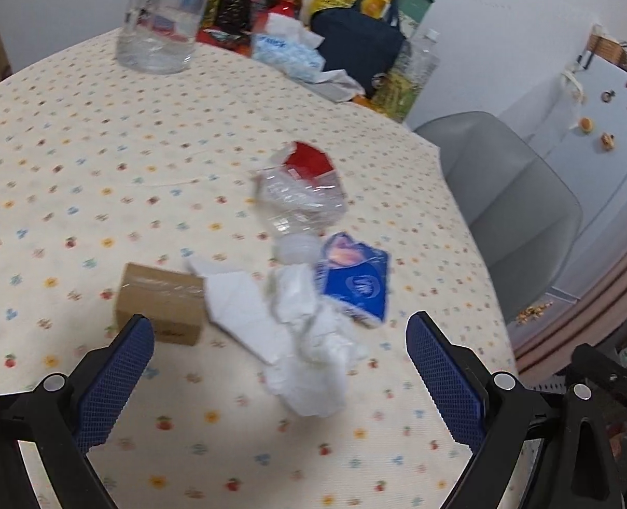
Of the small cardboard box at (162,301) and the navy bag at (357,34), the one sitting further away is the navy bag.
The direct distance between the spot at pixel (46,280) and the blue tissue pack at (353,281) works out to 20.2 centimeters.
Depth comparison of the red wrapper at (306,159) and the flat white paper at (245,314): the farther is the red wrapper.
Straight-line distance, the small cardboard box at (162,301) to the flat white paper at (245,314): 4.9 centimeters.
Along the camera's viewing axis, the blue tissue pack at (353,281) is 22.5 centimeters out.
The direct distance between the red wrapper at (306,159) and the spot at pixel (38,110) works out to 27.9 centimeters.
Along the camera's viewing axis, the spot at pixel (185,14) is 30.7 centimeters out.
